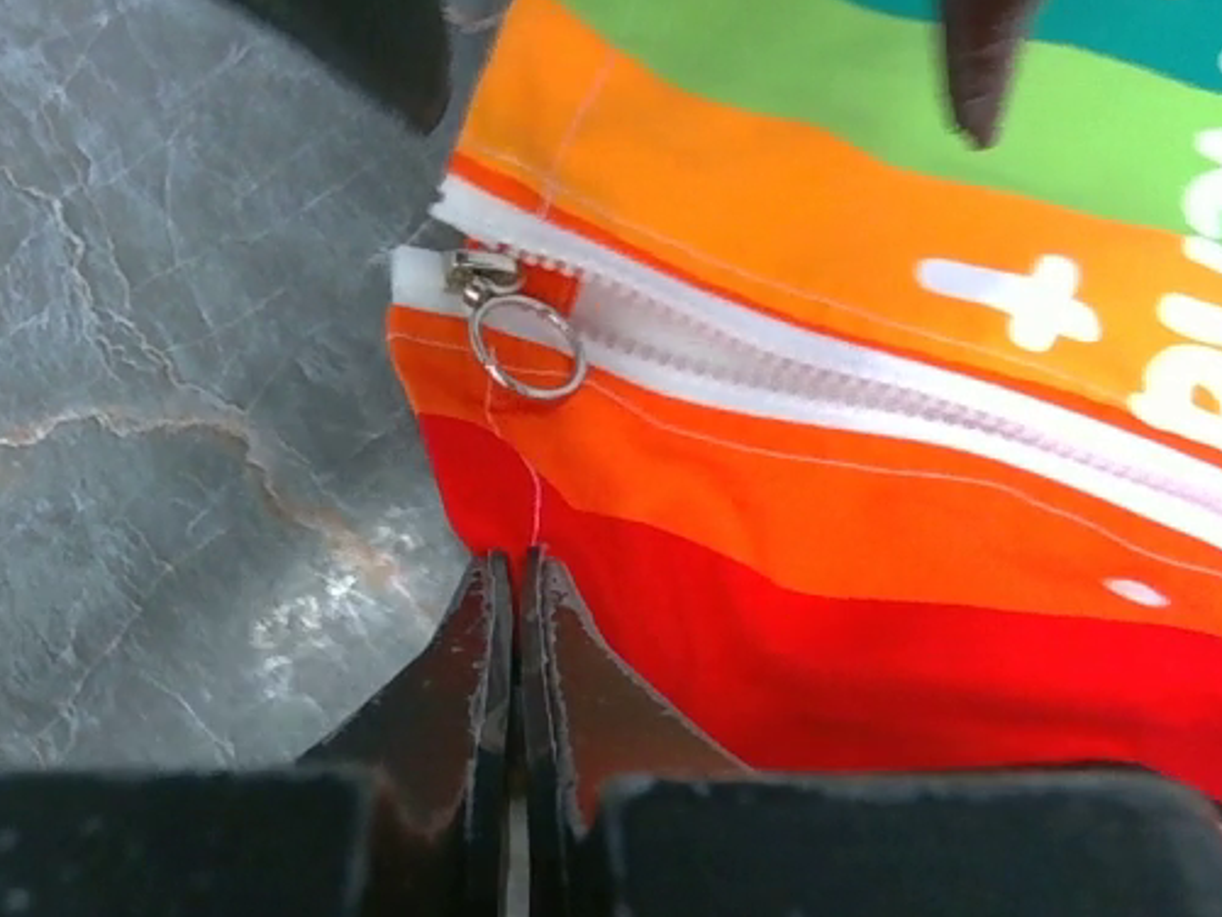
Measured from the camera, the metal zipper slider is 18 cm away.
The real-world length of the metal zipper slider comes to approximately 3 cm.
The image puts the white zipper teeth at x=806, y=367 at a depth of 18 cm.
